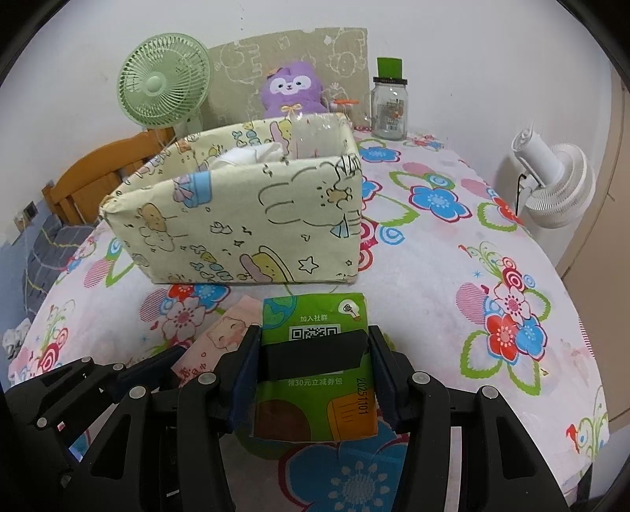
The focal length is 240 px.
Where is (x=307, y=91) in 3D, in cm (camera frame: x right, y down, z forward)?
(-1.2, -37.7, 41.2)

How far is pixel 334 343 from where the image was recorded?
0.102 m

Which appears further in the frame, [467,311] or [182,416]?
[467,311]

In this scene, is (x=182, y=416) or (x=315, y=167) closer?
(x=182, y=416)

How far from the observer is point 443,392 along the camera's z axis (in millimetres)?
65

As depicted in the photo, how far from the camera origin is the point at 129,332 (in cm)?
16.5

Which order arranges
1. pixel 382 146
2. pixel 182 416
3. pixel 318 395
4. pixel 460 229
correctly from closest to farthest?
pixel 182 416 → pixel 318 395 → pixel 460 229 → pixel 382 146

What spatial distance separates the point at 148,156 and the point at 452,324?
0.849m

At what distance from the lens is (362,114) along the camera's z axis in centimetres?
48.0

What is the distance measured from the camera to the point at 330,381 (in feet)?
0.298

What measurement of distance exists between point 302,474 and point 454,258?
0.203 m

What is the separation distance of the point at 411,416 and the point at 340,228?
0.357 ft

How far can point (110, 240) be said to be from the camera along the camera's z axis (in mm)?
280

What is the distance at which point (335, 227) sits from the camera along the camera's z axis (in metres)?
0.143

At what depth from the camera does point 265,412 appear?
3.40 inches

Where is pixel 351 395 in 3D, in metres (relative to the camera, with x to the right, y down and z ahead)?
(0.015, 0.050, 0.086)

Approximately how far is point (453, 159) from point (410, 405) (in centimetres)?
45.3
